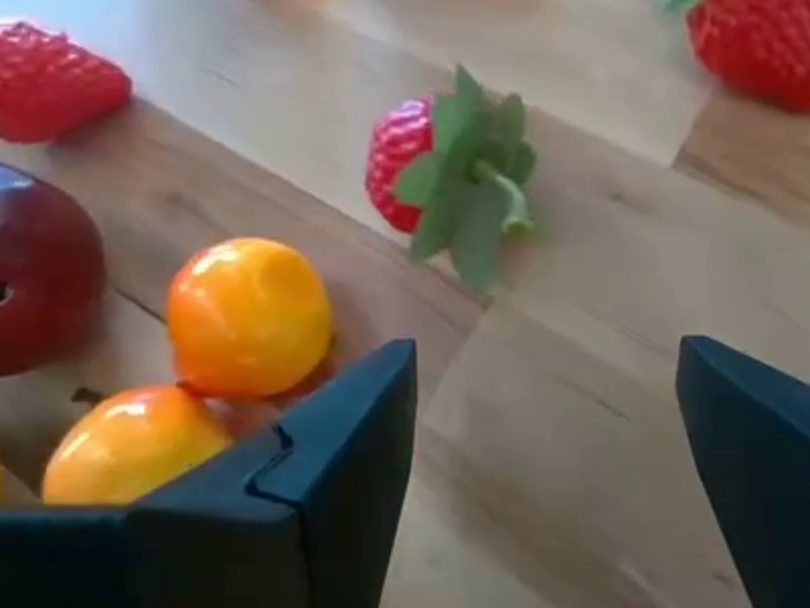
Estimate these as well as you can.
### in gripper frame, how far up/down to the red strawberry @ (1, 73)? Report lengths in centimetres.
4 centimetres up.

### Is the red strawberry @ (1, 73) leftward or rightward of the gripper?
Left!

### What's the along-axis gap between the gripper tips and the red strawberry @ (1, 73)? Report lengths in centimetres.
6 centimetres forward.

